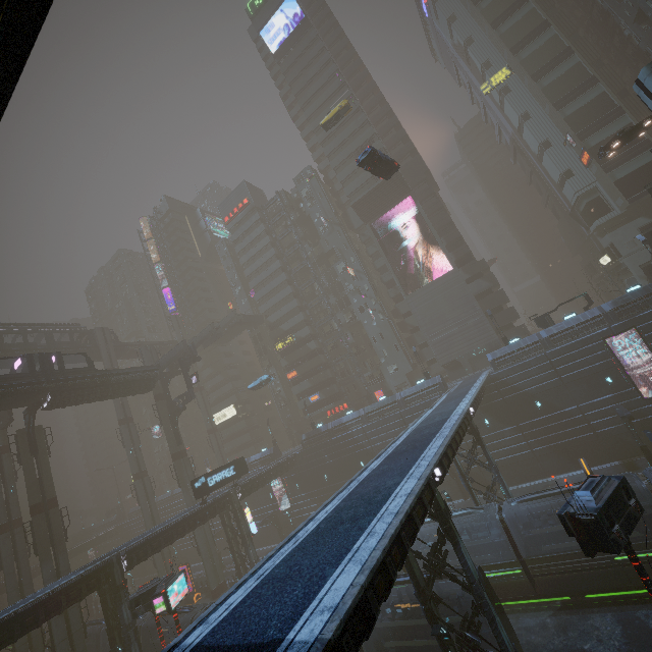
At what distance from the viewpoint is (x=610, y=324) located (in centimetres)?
3253

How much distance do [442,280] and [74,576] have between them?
173 feet

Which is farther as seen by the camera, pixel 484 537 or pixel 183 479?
pixel 183 479

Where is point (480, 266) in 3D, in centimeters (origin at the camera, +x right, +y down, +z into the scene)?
(2412, -931, 5094)

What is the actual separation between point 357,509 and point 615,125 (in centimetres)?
6189

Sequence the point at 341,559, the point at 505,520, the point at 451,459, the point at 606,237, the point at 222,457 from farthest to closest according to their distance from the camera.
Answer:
the point at 222,457
the point at 606,237
the point at 505,520
the point at 451,459
the point at 341,559

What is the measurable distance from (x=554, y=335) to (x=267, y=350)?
49851mm

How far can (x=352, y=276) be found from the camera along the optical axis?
198 feet

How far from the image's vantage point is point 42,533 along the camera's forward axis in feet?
107

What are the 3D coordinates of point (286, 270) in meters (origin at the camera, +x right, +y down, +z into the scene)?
(-8.03, -11.37, 66.75)

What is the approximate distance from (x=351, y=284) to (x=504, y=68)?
43.5 m

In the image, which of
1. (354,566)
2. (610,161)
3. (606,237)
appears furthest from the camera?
(606,237)

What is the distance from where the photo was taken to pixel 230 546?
39.5 metres

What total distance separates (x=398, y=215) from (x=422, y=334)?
27811mm

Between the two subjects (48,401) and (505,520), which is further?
(48,401)

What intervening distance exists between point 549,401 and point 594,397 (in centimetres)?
384

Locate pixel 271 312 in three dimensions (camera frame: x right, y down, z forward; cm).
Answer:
(-1112, -281, 6650)

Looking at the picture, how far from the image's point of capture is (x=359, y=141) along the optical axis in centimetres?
5491

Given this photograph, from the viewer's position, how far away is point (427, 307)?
52.0m

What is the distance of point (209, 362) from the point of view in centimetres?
7994

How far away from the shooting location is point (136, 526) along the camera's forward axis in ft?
239

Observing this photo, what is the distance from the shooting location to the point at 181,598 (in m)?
23.2
